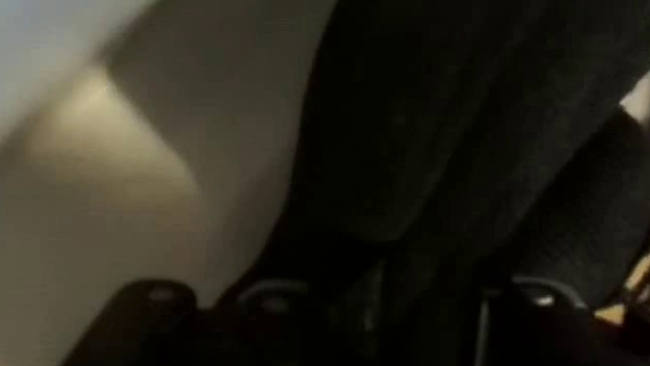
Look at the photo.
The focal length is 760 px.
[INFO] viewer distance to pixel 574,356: 11.1 cm
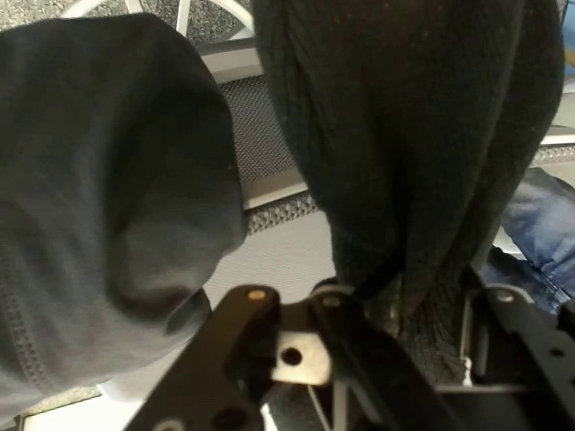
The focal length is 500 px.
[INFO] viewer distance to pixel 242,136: 42.4 cm
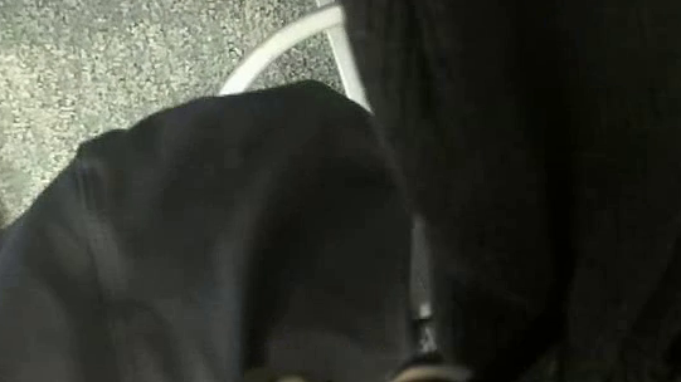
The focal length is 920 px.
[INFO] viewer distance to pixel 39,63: 139.9 cm
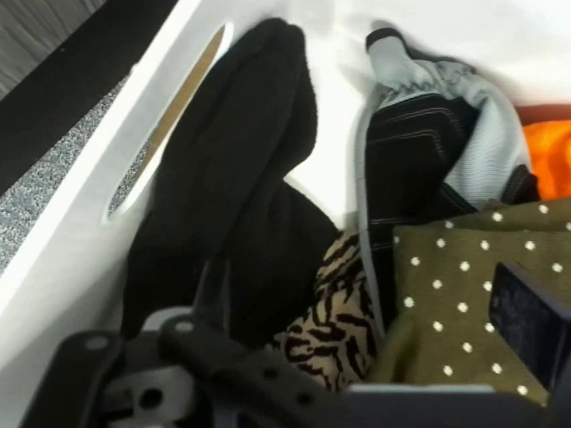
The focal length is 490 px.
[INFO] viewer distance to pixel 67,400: 8.9 cm
